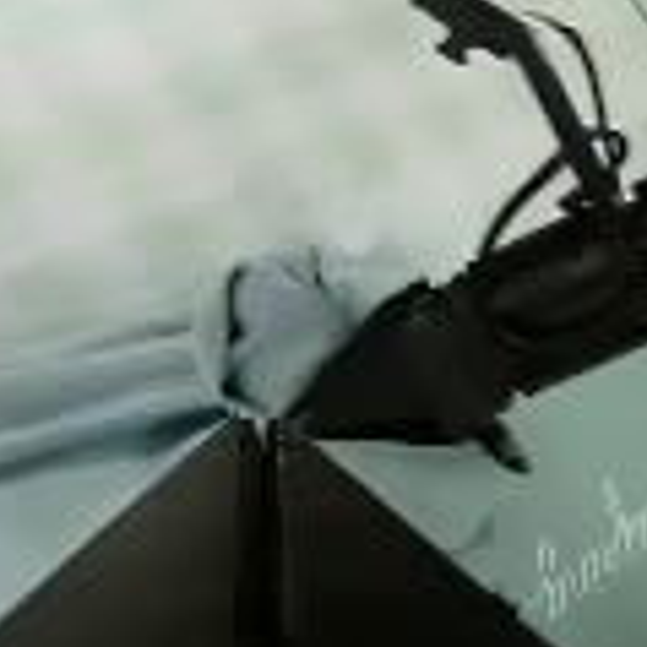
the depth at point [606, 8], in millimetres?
970 mm

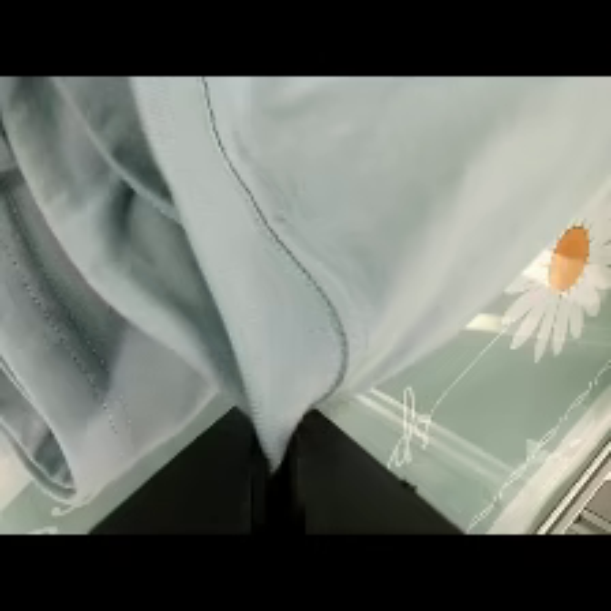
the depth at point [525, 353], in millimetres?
378 mm

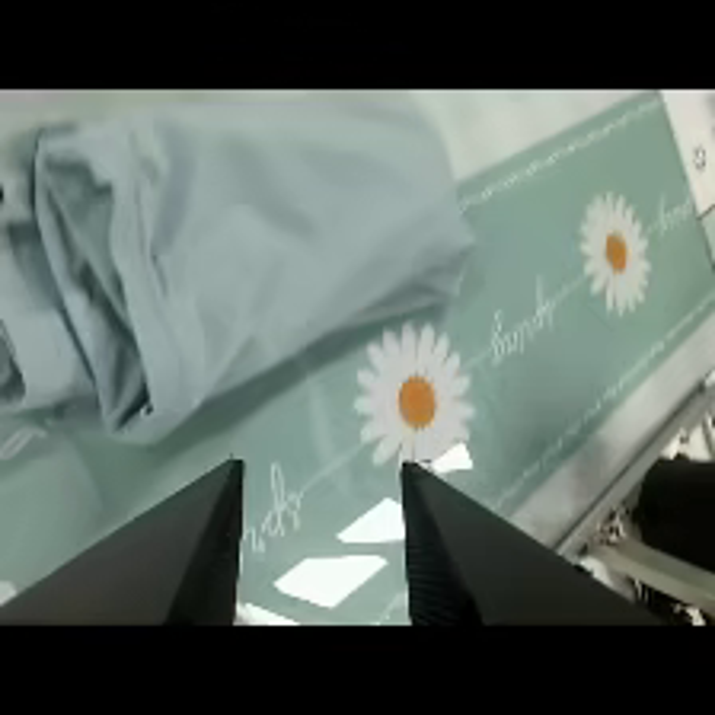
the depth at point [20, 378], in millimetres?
375 mm

